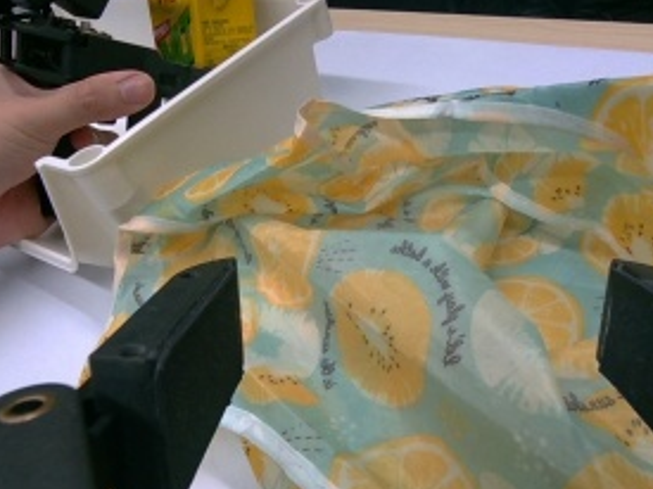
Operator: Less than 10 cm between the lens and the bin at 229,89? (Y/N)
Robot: N
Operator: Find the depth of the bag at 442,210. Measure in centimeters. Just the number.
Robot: 25
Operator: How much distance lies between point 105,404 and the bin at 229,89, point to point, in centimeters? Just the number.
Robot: 24
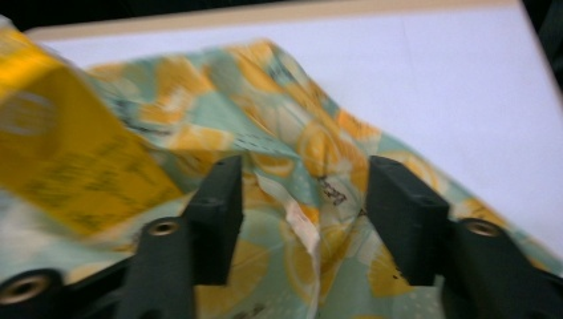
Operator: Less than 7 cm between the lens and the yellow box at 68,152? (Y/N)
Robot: N
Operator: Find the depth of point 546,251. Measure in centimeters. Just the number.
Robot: 10
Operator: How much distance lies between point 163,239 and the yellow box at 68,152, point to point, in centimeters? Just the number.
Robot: 7
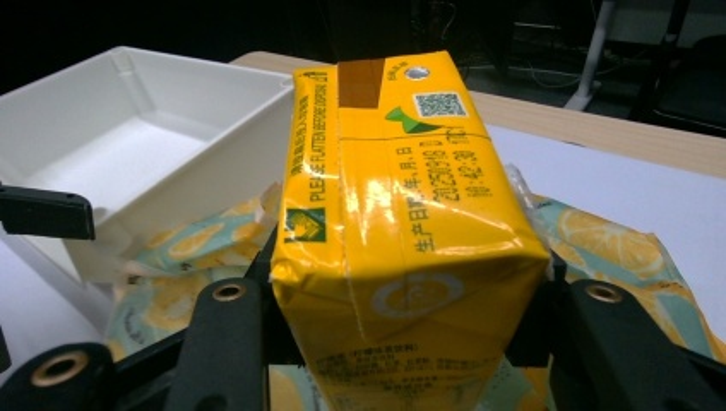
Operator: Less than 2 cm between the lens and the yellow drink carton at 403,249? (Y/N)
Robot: N
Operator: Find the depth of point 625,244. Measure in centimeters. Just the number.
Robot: 18
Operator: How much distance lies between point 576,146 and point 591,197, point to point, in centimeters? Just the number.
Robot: 6
